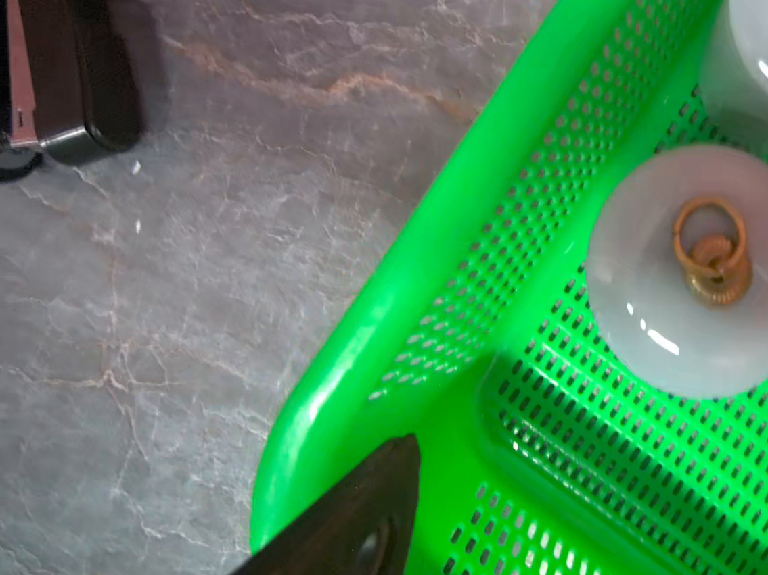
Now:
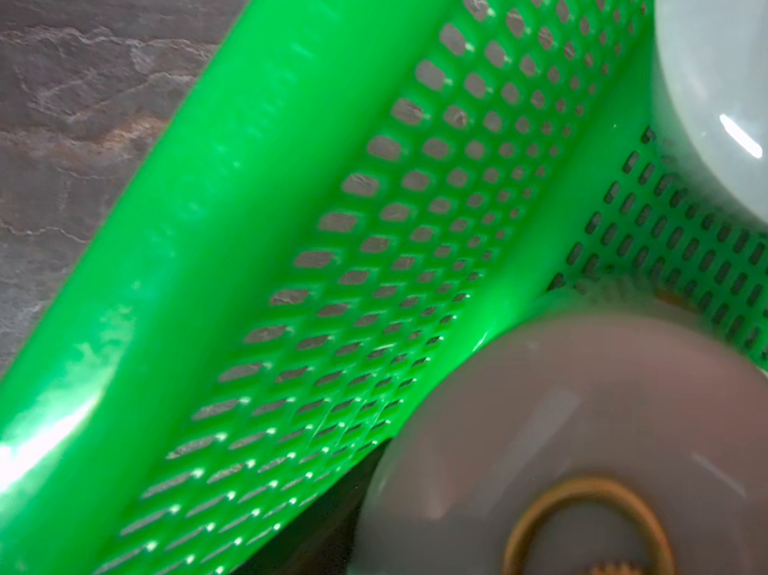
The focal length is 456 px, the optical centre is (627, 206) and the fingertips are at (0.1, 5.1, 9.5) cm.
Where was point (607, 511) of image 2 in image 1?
[717, 212]
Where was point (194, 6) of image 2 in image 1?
[393, 1]
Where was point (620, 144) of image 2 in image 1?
[678, 98]
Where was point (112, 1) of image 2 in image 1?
out of view
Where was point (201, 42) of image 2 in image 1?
[399, 25]
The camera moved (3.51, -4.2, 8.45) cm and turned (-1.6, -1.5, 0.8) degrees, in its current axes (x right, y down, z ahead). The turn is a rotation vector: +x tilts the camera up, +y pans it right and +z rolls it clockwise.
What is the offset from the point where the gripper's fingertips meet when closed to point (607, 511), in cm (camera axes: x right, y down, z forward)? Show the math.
Same point in image 1: (717, 212)
Lens distortion: small
With the camera's turn undone = (717, 212) rotated by (1.6, 1.5, -0.8) degrees = (729, 198)
Shift in y = 198 - 511 = -313 px
Pixels from centre = 198 - 206 = -8 px
Depth = (focal length * move down - pixels from centre * move ahead) / shift = (456 * (-4.2) - (-8) * 8.45) / (-313) = (-1915.2 - (-67.6)) / (-313) = -1847.6 / (-313) = 5.9 cm
Right of the camera ≈ -0.3 cm
Down from the camera ≈ 3.7 cm
Offset = (right, down, depth) - fingertips = (-0.3, 3.7, 5.9) - (0.1, 5.1, 9.5) = (-0.4, -1.4, -3.6) cm
Would closing now pinch that exact spot? no
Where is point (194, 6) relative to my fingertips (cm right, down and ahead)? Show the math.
Same point in image 1: (393, 1)
Lens distortion: small
With the camera's turn undone = (393, 1) rotated by (1.6, 1.5, -0.8) degrees = (402, -8)
Shift in x = 402 - 194 = 208 px
Pixels from centre = 402 - 627 = -225 px
Depth = (focal length * move right - pixels from centre * move ahead) / shift = (456 * 3.51 - (-225) * 8.45) / 208 = (1600.56 - (-1901.25)) / 208 = 3501.81 / 208 = 16.8 cm
Right of the camera ≈ -16.0 cm
Down from the camera ≈ -6.9 cm
Offset = (right, down, depth) - fingertips = (-16.0, -6.9, 16.8) - (0.1, 5.1, 9.5) = (-16.1, -12.0, 7.3) cm
Would closing now pinch that exact spot? no
